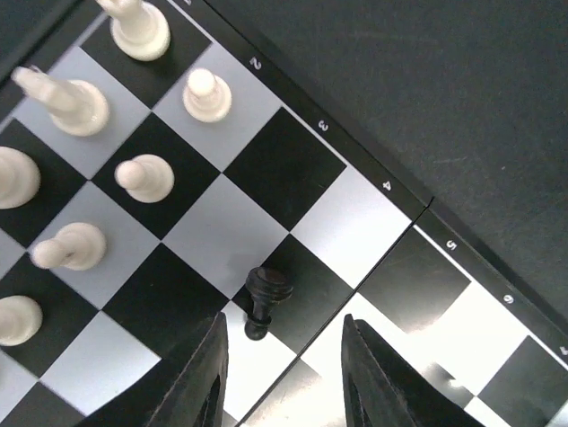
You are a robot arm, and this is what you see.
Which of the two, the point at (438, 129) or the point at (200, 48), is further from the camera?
The point at (438, 129)
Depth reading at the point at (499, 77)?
145 millimeters
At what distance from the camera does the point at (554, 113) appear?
148 millimeters
